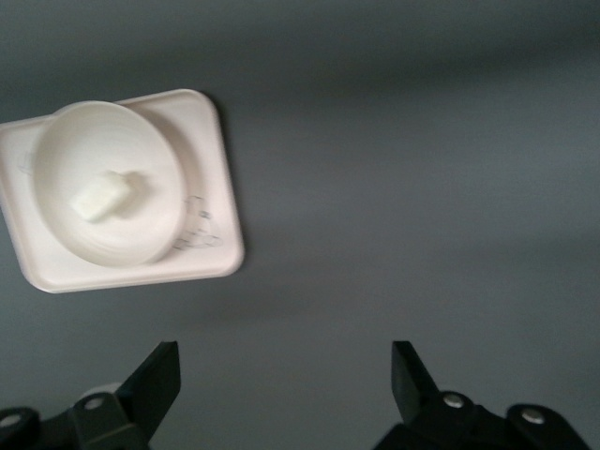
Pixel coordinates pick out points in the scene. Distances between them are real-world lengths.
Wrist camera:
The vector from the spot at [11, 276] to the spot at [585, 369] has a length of 74.7 cm.
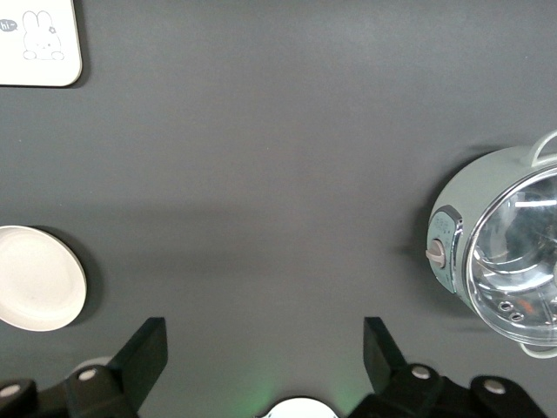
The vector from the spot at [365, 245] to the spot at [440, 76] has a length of 27.0 cm.
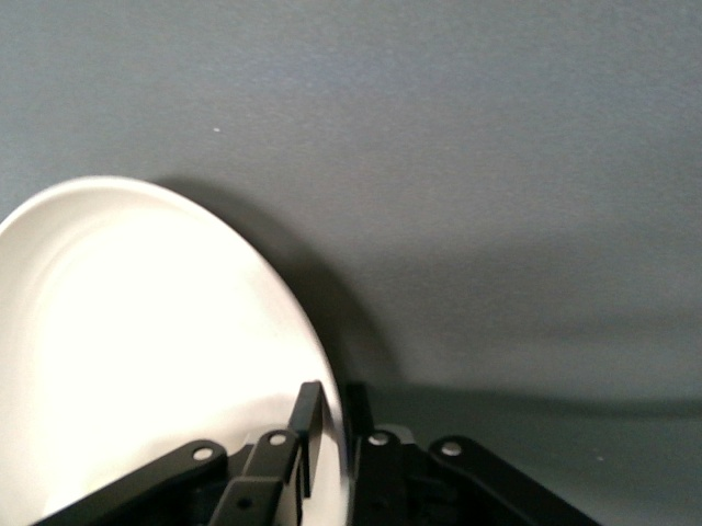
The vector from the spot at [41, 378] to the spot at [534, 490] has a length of 21.6 cm.
